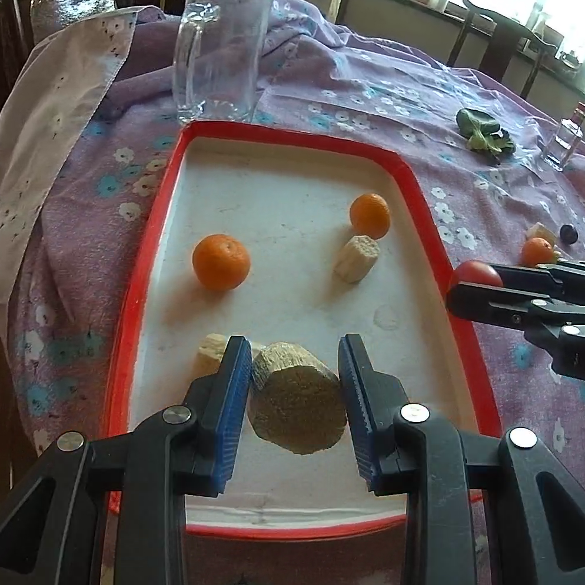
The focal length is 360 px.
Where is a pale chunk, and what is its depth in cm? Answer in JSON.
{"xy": [356, 259], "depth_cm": 23.8}
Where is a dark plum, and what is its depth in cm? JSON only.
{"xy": [568, 234], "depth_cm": 36.4}
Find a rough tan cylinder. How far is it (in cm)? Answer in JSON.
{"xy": [299, 405], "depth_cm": 10.6}
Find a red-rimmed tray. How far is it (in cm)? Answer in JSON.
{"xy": [149, 228], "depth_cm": 21.0}
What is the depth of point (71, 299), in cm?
19.6
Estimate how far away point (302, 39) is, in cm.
46.9
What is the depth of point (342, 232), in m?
0.284
